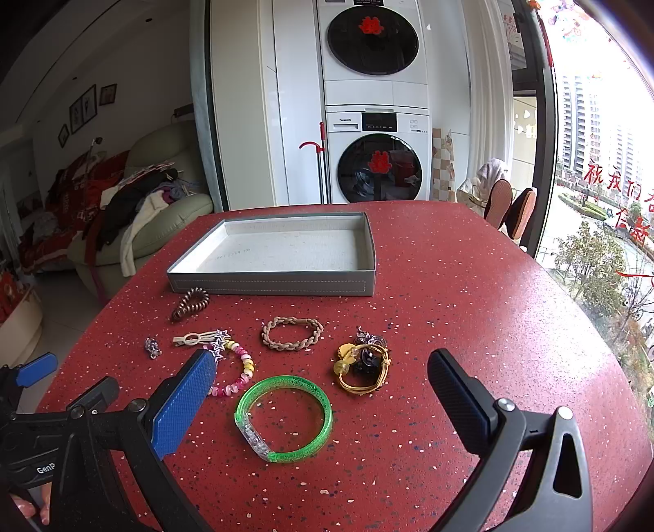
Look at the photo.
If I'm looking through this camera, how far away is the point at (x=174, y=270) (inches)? The camera is 13.0 in from the point at (x=174, y=270).
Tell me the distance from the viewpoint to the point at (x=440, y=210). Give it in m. Roughly 0.558 m from the viewpoint.
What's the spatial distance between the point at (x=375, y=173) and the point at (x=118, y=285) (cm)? Around 155.9 cm, point to point.
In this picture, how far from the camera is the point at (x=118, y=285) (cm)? That's 103.6 cm.
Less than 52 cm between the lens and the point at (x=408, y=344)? yes
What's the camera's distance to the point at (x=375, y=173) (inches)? 52.1 in.
